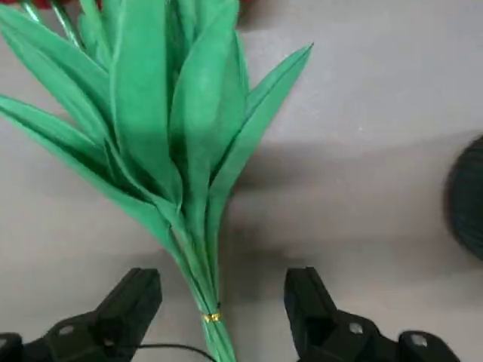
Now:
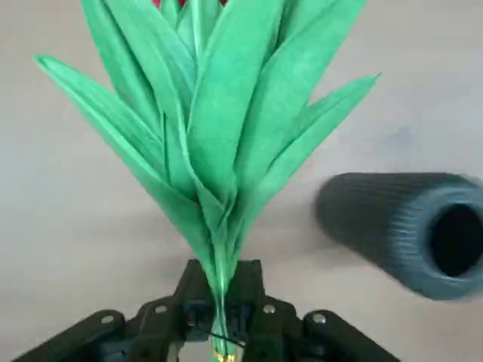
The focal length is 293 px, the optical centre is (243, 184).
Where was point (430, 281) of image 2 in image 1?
out of view
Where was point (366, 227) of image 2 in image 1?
out of view
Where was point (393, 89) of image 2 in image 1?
out of view
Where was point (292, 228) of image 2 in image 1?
[390, 232]
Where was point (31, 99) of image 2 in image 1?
out of view
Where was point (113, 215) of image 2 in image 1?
[35, 200]
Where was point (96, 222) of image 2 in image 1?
[3, 214]
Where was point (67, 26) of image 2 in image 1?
out of view
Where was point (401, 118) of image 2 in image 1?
out of view
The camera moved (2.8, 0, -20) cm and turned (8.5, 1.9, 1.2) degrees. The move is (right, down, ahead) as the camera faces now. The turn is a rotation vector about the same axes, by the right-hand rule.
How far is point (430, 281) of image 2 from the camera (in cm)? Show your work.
Match in image 1: out of view, so can't triangulate
Estimated depth ≈ 19.9 cm
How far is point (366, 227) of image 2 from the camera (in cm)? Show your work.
Match in image 1: out of view, so can't triangulate
Estimated depth ≈ 24.4 cm
